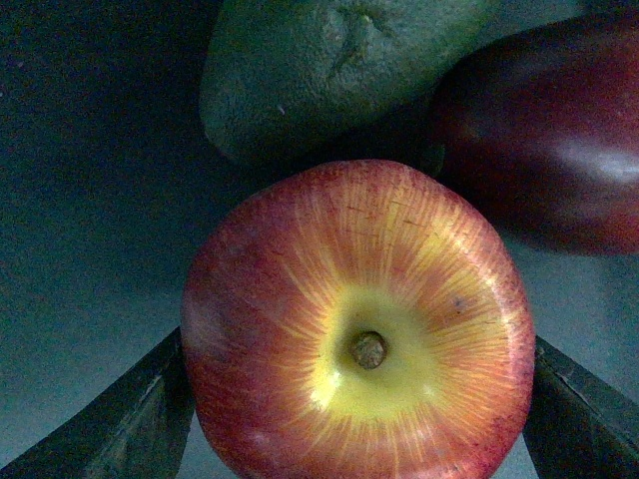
Would a move to the left bring the gripper in line with the dark red elongated fruit at x=544, y=130? Yes or no?
No
tool tip to the dark green fruit at x=329, y=71, in tool frame
Report lengths in centimetres. A rough figure will do. Write numbers in words.
Left: one centimetre; up: six centimetres; forward: two centimetres
Work out how far the gripper fingertips are from the red apple at x=359, y=329. Report lengths in centimetres. A rough figure will do. Write numbers in words.
Three centimetres
What's the range from the camera to the dark red elongated fruit at x=544, y=130 in centimetres? A rough figure will do. Write numbers in words.
Nine centimetres
For the gripper to line up with the dark red elongated fruit at x=544, y=130, what vertical move in the gripper's frame is needed in centimetres? A rough figure will do. Write numbers in words.
Up: five centimetres
